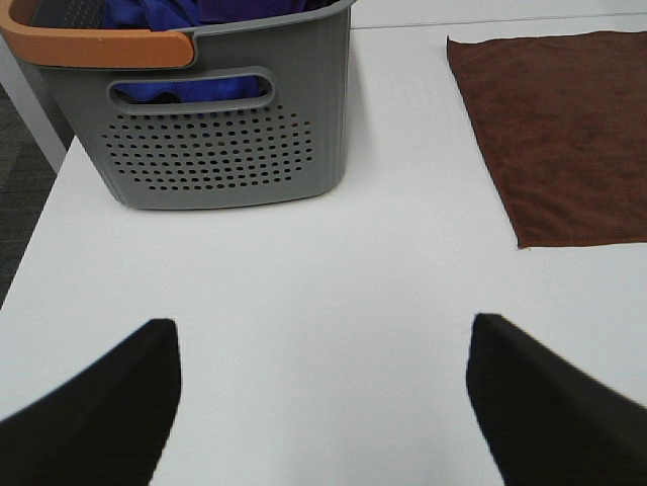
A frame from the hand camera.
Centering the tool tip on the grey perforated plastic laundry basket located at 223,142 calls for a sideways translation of 7.6 cm to the left.
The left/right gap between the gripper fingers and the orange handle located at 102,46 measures 13.8 cm to the left.
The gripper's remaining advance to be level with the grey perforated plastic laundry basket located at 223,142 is 30.3 cm.
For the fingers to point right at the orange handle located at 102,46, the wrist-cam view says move up.
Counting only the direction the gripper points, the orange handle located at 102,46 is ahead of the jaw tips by 24.5 cm.
